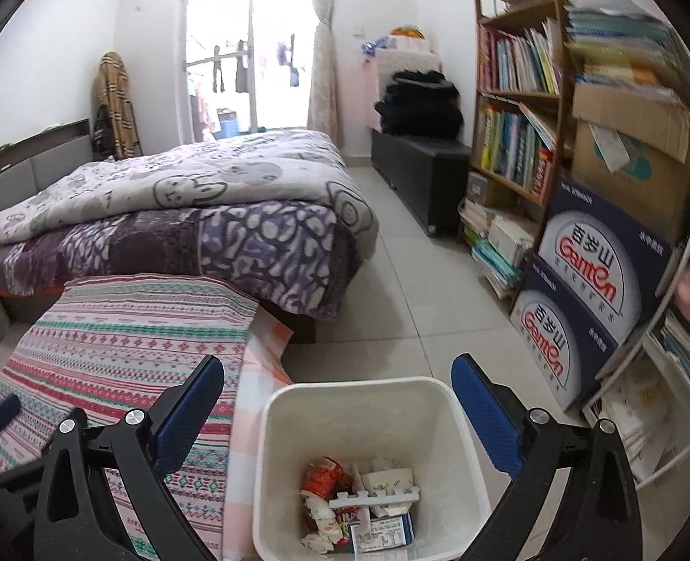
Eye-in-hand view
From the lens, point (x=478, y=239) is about 982 mm away.
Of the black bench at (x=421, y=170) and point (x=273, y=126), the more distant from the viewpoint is point (x=273, y=126).
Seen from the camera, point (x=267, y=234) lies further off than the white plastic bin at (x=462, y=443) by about 263 mm.
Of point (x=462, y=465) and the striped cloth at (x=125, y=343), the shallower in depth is point (x=462, y=465).
